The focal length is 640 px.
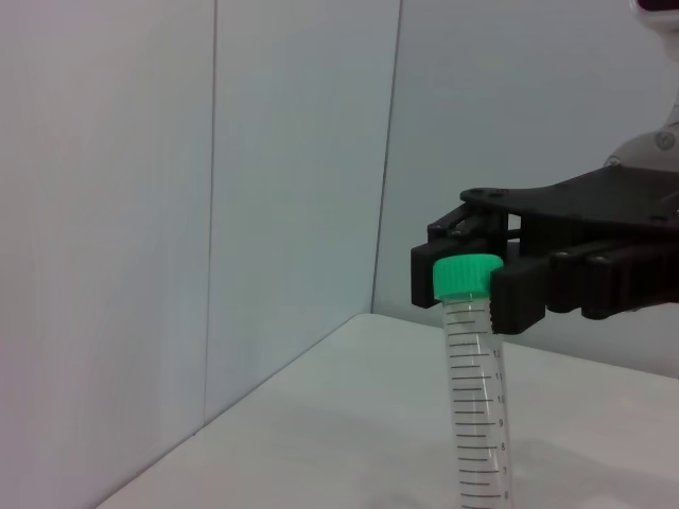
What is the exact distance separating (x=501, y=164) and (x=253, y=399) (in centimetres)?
40.6

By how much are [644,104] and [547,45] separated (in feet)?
0.40

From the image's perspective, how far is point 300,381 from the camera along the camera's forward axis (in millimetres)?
652

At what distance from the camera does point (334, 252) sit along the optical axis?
0.74 m

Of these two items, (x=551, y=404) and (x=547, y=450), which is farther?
(x=551, y=404)

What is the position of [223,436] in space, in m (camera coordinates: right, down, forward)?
(-0.091, 0.149, 0.541)

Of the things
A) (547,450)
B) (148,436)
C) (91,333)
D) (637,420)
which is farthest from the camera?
(637,420)

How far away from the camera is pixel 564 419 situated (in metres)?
0.62

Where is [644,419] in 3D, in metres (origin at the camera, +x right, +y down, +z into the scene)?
(0.306, 0.159, 0.640)

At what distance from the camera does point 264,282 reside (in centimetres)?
60.0

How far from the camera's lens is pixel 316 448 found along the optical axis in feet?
1.75

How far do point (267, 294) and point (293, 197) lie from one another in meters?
0.10

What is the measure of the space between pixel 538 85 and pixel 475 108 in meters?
0.07

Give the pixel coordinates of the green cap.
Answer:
[468, 276]

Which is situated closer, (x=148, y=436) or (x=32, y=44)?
(x=32, y=44)

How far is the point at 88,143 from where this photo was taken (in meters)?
0.37

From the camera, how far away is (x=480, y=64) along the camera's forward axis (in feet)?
2.49

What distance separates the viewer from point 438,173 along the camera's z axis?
2.658 ft
